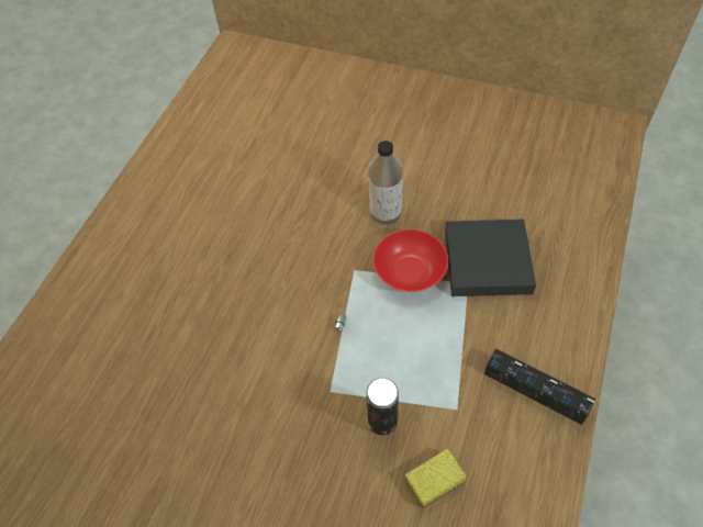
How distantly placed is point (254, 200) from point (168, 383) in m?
0.454

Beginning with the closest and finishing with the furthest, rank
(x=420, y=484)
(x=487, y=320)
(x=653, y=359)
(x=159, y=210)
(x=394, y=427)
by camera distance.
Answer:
1. (x=420, y=484)
2. (x=394, y=427)
3. (x=487, y=320)
4. (x=159, y=210)
5. (x=653, y=359)

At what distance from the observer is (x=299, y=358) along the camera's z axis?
128.1cm

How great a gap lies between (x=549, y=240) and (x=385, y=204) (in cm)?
35.2

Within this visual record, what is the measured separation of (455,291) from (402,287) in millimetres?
105

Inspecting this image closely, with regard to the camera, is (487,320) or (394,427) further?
(487,320)

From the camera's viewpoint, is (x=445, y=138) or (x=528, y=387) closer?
(x=528, y=387)

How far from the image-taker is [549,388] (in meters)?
1.179

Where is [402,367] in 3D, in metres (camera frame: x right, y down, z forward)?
(0.095, 0.194, 1.262)

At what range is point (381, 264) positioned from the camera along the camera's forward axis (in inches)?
53.89

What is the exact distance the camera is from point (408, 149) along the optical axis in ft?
5.137

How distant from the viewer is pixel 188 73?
2.744 meters

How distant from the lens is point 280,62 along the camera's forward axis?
175.7cm

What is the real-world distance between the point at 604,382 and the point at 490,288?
81.4cm

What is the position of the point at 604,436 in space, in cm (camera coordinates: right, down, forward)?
(69.0, 47.1, 183.9)

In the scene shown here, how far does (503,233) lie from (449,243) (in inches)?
4.45

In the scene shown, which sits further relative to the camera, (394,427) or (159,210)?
(159,210)

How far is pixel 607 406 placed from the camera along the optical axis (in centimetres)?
188.5

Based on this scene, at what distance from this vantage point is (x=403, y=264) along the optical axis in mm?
1385

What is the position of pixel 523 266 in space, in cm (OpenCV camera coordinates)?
(33.9, 0.5, 133.2)

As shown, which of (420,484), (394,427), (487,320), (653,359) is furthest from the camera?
(653,359)

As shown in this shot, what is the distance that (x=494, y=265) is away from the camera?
1336mm

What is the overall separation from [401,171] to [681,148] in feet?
5.012
